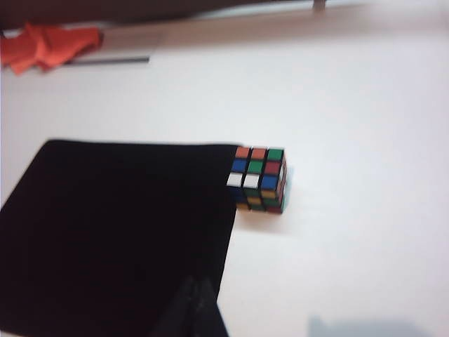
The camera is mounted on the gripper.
**Is the fingertip distance to the cube at 257,179 shorter than 50 centimeters? Answer yes or no.**
Yes

